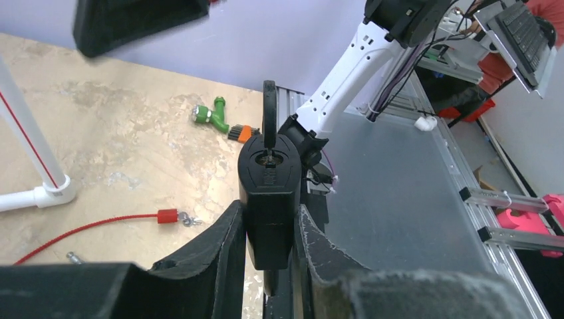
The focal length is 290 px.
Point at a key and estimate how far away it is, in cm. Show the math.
Location: (269, 109)
Endpoints: (269, 148), (270, 80)
Span in pixels = sqrt((270 - 269)^2 + (148 - 80)^2) = 68 px
True span ≈ 2.8 cm
Distance from the camera = focal length * true span / span in pixels = 290 * 2.8 / 68 = 11.9 cm
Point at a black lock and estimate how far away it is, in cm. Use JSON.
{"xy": [269, 183], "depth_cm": 11.5}
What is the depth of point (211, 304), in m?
0.067
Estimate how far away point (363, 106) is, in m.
0.845
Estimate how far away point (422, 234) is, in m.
0.619
